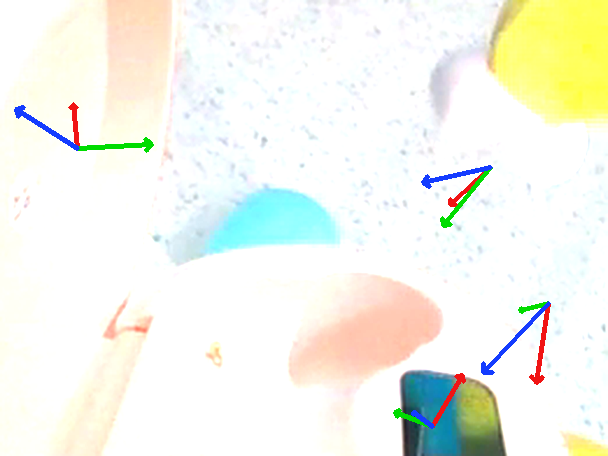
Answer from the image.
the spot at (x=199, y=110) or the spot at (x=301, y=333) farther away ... spot at (x=199, y=110)
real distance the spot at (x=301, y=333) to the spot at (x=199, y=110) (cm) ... 31.0
